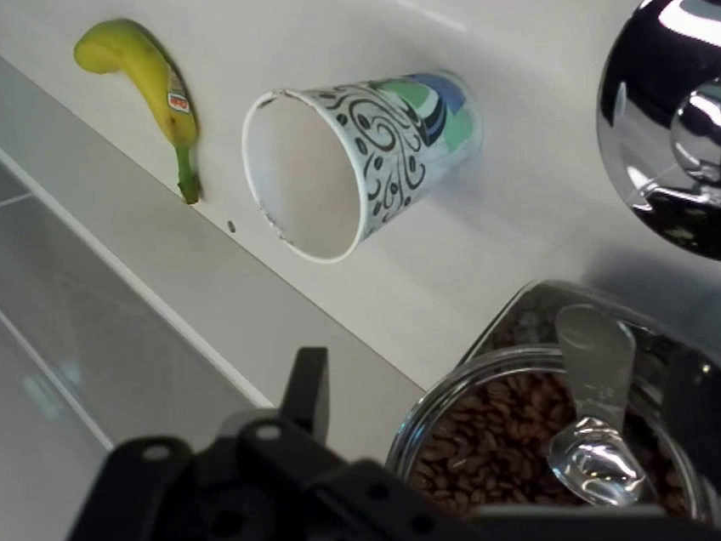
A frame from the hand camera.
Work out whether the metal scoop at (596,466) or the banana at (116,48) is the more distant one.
the banana

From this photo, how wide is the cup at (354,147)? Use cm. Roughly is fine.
7 cm

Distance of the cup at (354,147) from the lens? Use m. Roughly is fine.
0.28 m

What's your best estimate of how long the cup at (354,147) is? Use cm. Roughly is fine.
12 cm

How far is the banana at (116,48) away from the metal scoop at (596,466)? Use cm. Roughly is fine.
53 cm

